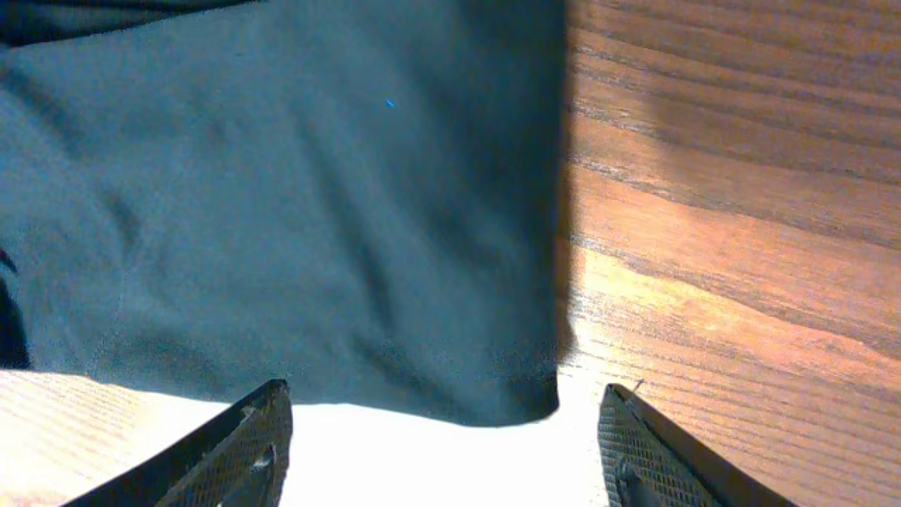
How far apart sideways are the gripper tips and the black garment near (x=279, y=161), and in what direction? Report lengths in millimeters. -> left by 62
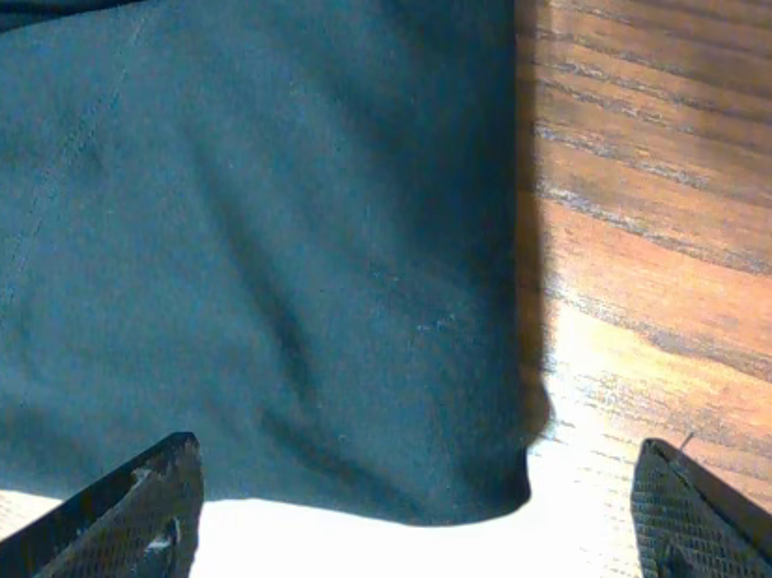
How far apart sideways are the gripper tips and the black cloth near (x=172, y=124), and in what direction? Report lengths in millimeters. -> left by 73
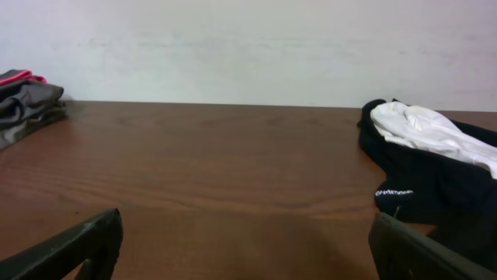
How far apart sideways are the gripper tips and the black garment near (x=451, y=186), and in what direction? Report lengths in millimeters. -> right by 258
